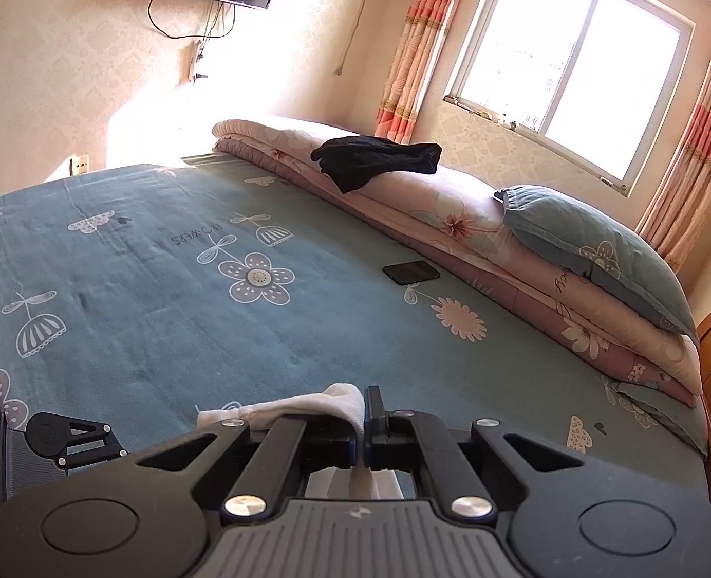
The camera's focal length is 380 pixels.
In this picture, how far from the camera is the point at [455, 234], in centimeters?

Approximately 104.6 centimeters.

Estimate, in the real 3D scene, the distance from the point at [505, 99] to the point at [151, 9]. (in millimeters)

~2241 millimeters

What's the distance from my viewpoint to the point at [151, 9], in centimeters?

It's 119.1 centimeters away.

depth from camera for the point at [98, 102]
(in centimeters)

Around 127.6 centimeters.

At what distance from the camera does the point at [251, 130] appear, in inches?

That's 51.9 inches.

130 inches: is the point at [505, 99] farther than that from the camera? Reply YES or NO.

NO

